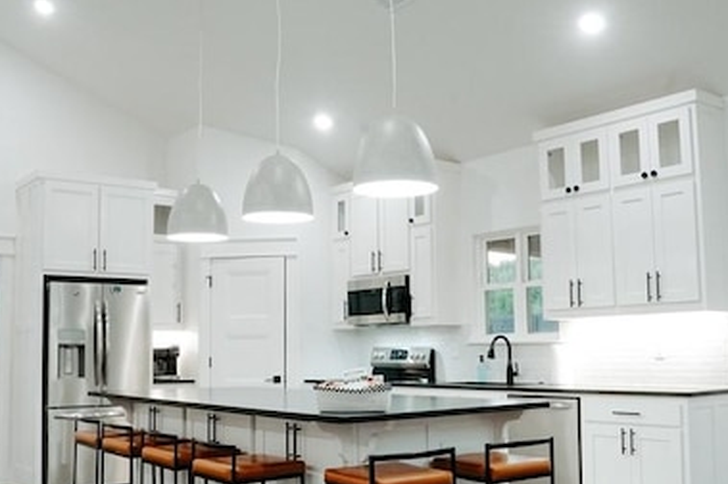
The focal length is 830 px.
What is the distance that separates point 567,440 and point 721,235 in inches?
62.9

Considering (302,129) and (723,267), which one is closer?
(723,267)

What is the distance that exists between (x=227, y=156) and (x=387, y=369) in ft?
8.24

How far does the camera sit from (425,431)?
12.4ft

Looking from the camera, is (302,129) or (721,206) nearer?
(721,206)

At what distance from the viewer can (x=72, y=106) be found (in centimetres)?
793

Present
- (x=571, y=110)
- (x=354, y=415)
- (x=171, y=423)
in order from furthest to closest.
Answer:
(x=571, y=110) → (x=171, y=423) → (x=354, y=415)

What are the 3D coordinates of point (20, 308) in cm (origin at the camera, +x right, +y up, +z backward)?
(-304, -59, -724)

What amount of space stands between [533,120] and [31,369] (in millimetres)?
4580

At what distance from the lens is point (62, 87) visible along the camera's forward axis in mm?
7888

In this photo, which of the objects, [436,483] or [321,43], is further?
[321,43]

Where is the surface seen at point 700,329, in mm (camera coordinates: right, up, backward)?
(2156, -564, -5394)

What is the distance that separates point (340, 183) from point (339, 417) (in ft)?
16.5

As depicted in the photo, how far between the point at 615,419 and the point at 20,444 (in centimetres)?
493

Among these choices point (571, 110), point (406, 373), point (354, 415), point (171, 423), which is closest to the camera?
point (354, 415)

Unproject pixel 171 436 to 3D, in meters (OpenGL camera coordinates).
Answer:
(-1.07, -1.08, -4.55)

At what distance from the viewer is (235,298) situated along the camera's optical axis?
7.63m

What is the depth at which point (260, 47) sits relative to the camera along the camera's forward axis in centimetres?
634

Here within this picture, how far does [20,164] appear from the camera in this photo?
7.57 meters

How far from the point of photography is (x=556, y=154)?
5.93 metres

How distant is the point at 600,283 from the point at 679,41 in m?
1.58

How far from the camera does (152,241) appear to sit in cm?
762

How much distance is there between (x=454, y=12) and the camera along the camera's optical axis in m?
5.32
